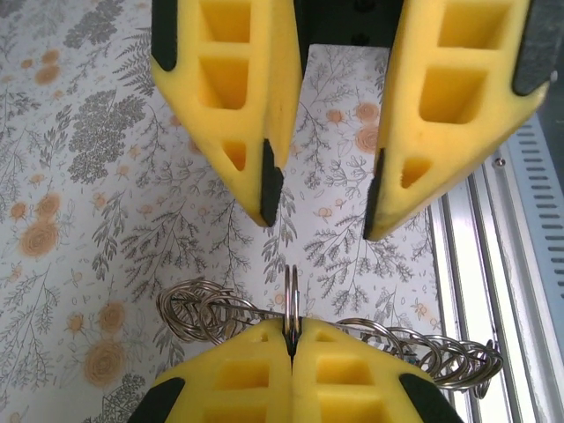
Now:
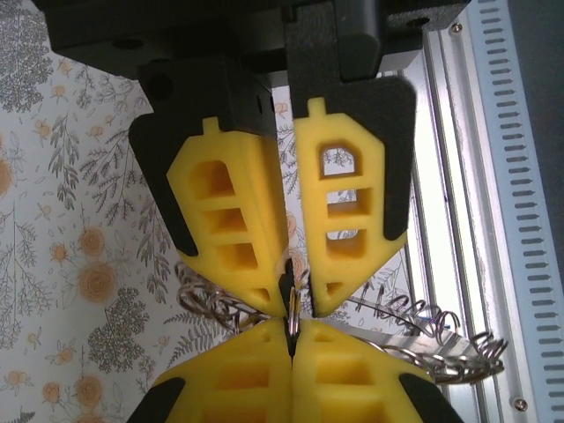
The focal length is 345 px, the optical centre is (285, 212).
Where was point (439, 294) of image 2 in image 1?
out of view
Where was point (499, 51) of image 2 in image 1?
[543, 187]
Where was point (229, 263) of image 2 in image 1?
moved
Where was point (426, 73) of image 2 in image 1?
[470, 198]
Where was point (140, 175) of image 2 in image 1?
[177, 257]
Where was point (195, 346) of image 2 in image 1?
out of view
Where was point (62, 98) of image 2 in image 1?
[124, 176]
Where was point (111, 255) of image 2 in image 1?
[127, 334]
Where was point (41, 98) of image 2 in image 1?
[106, 174]
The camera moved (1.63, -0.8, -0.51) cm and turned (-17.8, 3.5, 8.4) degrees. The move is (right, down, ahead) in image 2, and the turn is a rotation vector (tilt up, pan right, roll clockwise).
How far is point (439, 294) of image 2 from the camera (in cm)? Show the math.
Same point in image 1: out of view, so can't triangulate
Depth by eye ≈ 31.3 cm
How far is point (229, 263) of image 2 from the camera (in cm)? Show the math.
Same point in image 1: it moved, so can't triangulate
Depth by eye ≈ 9.8 cm
